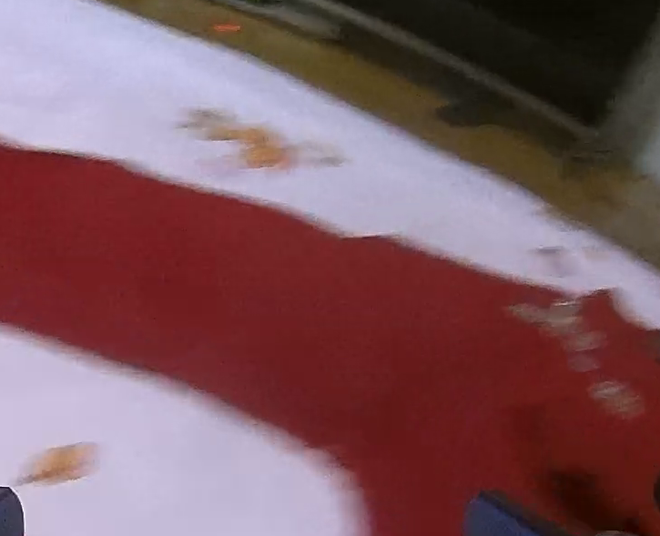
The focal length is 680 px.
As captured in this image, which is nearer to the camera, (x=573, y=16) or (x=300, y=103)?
(x=300, y=103)

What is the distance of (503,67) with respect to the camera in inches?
37.28

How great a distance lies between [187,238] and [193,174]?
0.072 m

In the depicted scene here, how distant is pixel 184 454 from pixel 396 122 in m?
0.694

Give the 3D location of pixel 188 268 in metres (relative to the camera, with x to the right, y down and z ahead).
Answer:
(-0.057, 0.000, 0.275)

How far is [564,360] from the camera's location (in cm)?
34.8

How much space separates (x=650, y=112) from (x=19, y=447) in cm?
128.9

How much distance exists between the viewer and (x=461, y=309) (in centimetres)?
34.0

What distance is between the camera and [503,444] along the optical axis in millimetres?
271

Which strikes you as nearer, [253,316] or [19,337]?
[19,337]

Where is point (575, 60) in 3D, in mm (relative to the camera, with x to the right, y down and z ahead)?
(358, -302, 919)

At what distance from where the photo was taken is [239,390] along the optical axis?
235mm

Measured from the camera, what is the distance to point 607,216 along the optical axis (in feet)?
3.006

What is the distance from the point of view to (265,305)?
0.277 metres

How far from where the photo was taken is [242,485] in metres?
0.206

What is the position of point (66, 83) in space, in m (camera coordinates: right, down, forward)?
(-0.152, -0.112, 0.375)

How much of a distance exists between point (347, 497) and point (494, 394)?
0.107m

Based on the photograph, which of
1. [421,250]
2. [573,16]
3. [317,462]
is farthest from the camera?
[573,16]

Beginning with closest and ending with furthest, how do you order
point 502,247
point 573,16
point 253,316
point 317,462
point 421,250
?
point 317,462, point 253,316, point 421,250, point 502,247, point 573,16

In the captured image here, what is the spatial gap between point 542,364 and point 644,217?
77.1cm

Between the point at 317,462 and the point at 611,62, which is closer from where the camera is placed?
the point at 317,462

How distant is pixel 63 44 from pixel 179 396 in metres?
0.299

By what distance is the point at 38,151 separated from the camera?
0.297 metres
